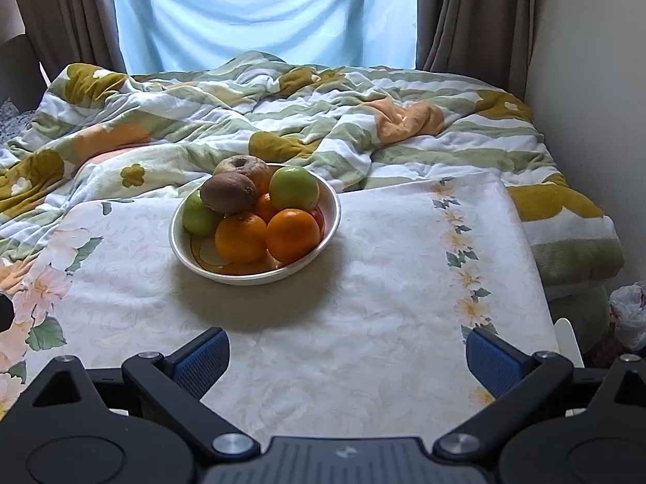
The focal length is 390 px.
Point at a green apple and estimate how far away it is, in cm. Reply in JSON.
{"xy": [294, 187], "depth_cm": 39.9}
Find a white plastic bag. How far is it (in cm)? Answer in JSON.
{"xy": [637, 306], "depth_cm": 65.3}
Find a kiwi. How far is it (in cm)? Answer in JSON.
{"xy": [228, 192], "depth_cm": 37.7}
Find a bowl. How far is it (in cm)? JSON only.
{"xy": [190, 257], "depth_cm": 40.1}
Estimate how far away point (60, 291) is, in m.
0.383
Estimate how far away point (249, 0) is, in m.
1.316
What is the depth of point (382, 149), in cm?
93.4
